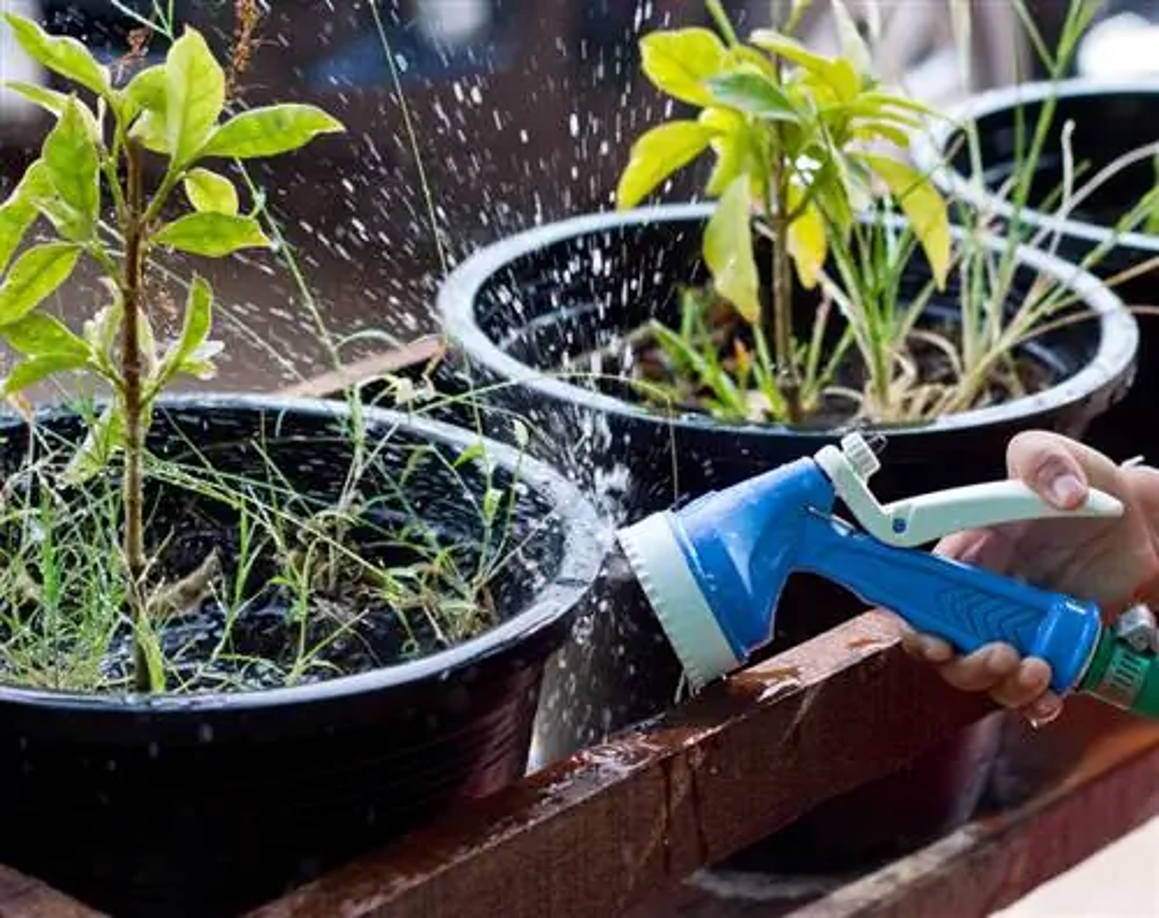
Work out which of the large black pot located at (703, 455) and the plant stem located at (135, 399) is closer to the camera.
The plant stem
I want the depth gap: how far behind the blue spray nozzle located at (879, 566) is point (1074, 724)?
0.24m
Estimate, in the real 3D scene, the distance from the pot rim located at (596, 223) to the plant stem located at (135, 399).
0.49m
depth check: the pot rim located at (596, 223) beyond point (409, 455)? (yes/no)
Yes
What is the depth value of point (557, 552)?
1.40m
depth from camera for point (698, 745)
1.32m
